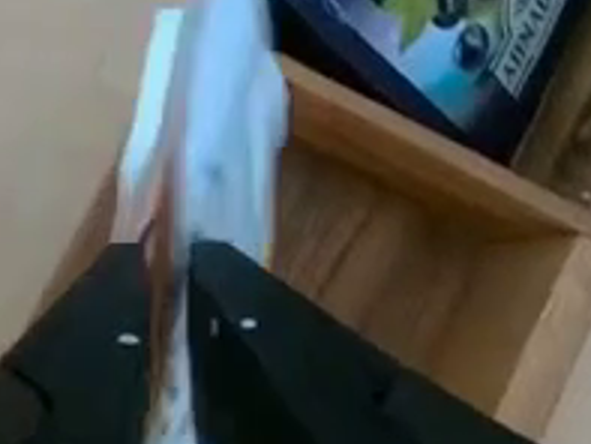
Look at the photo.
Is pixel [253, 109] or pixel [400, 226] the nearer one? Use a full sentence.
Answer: Between pixel [253, 109] and pixel [400, 226], the one more in the foreground is pixel [253, 109].
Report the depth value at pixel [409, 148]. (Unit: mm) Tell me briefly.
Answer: The camera depth at pixel [409, 148] is 170 millimeters.
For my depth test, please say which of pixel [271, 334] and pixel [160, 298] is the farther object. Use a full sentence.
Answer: Comparing how far pixel [271, 334] and pixel [160, 298] are from the camera, the farther is pixel [160, 298].
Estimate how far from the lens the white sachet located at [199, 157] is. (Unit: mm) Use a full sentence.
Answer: The camera sees the white sachet located at [199, 157] at a depth of 114 millimeters.
